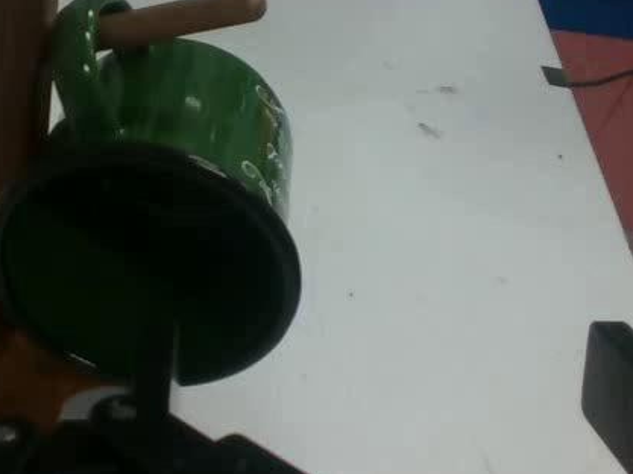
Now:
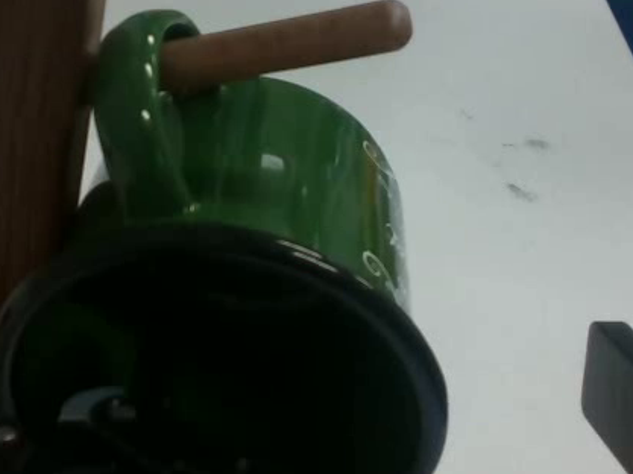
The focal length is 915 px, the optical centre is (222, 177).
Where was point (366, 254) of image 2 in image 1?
[245, 162]
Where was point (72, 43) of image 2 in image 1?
[34, 18]
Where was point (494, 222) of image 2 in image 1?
[404, 155]
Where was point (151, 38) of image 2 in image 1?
[90, 13]
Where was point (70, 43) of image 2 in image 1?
[33, 19]
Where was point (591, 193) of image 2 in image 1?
[490, 130]
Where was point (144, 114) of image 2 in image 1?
[85, 67]
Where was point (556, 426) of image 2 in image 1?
[440, 312]
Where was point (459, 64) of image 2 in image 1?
[386, 22]
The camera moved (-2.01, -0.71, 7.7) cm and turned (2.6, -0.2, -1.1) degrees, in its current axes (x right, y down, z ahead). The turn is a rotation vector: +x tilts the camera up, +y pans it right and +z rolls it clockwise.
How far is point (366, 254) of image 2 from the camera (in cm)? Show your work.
Same point in image 1: (245, 162)
Lens distortion: small
Without the rotation = (245, 162) rotated by (-2.6, 0.2, 1.1) degrees = (248, 204)
Parallax in x = 248 - 366 = -118 px
Pixels from centre = 248 - 222 = 26 px
Depth = (focal length * move right - pixels from centre * move ahead) / parallax = (915 * (-2.01) - 26 * 7.7) / (-118) = (-1839.15 - 200.2) / (-118) = -2039.35 / (-118) = 17.3 cm
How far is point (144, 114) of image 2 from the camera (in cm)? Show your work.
Same point in image 1: (85, 67)
Lens distortion: small
Without the rotation = (85, 67) rotated by (-2.6, 0.2, 1.1) degrees = (91, 106)
Parallax in x = 91 - 144 = -53 px
Pixels from centre = 91 - 222 = -131 px
Depth = (focal length * move right - pixels from centre * move ahead) / parallax = (915 * (-2.01) - (-131) * 7.7) / (-53) = (-1839.15 - (-1008.7)) / (-53) = -830.45 / (-53) = 15.7 cm
